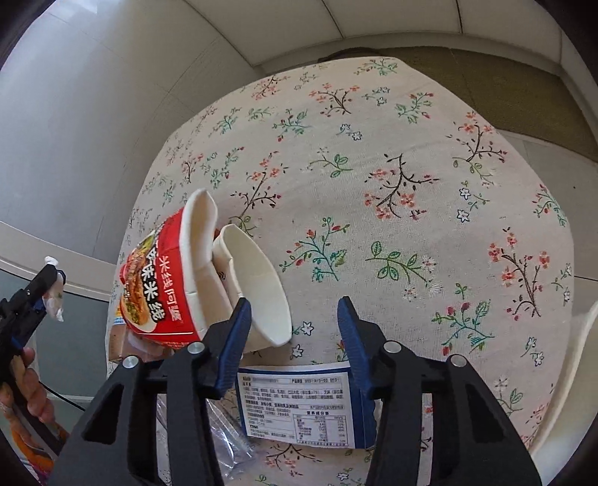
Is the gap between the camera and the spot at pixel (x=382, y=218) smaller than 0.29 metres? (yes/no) Yes.
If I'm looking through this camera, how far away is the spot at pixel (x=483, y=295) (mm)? Approx. 100 millimetres.
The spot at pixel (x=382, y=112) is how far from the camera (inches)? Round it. Approx. 6 inches.
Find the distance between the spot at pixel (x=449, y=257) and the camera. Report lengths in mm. Approx. 117 millimetres.
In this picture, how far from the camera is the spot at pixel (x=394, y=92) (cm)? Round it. Approx. 16 centimetres.
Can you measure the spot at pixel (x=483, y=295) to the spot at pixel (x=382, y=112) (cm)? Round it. Approx. 16 centimetres.
